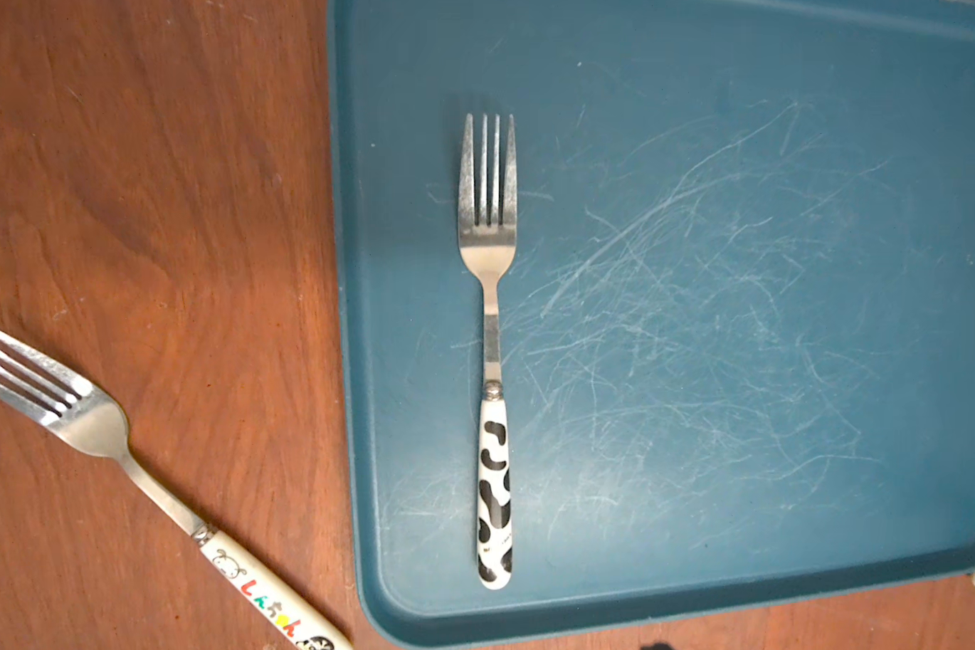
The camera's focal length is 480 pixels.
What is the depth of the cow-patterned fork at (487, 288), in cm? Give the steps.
True span ≈ 18.2 cm
Opposite edges: (487, 118), (487, 587)
Apparent span = 587 − 118 = 469 px
Distance = focal length × true span ÷ apparent span = 480 × 18.2 ÷ 469 = 18.6 cm
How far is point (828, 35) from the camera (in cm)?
20.4
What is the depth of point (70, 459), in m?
0.181
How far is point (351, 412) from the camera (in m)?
0.186
